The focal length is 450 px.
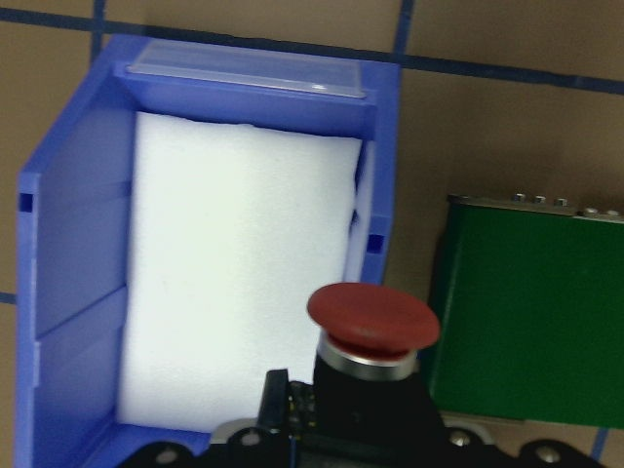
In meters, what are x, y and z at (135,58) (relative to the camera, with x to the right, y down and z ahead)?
(-0.123, -0.122, 0.309)

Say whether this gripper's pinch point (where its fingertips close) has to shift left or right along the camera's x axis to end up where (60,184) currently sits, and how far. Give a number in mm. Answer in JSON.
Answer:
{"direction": "left", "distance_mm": 163}

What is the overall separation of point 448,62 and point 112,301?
319 millimetres

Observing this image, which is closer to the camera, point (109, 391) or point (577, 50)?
point (577, 50)

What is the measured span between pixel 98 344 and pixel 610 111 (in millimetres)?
433

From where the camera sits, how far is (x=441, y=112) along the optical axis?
35.6 cm

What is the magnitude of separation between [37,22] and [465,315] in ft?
1.303

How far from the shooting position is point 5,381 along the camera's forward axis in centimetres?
41.9

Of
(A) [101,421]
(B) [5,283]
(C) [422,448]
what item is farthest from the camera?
(B) [5,283]

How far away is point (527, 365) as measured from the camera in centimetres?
32.2

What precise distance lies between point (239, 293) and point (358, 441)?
0.882 feet

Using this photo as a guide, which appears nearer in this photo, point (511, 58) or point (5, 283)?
point (511, 58)

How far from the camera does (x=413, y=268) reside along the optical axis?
0.381m

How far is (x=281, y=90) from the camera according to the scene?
304 millimetres

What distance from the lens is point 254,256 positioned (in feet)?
1.197

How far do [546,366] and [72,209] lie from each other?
0.338m

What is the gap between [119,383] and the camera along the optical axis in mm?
387

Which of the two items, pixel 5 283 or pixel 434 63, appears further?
pixel 5 283

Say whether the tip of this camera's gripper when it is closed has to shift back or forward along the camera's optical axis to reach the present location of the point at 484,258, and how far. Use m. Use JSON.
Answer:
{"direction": "forward", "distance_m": 0.149}

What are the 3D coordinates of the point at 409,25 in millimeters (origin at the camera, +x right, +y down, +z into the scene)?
(73, -160, 345)

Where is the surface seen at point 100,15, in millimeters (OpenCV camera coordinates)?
(-167, -173, 353)

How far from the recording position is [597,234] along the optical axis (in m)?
0.302

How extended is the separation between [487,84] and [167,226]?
276 millimetres

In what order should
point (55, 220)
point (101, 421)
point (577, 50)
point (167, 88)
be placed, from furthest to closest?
1. point (101, 421)
2. point (577, 50)
3. point (167, 88)
4. point (55, 220)

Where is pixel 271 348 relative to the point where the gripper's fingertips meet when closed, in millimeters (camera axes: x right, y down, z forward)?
(-49, 37, 220)

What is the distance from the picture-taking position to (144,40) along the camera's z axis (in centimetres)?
32.0

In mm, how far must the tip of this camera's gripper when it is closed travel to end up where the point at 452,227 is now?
182
